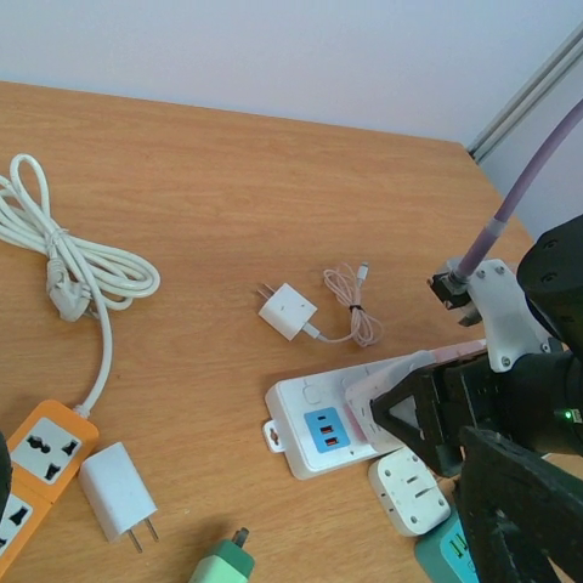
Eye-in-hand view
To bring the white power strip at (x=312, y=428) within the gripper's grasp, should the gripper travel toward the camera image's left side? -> No
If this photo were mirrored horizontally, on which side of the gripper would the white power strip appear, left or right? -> Left
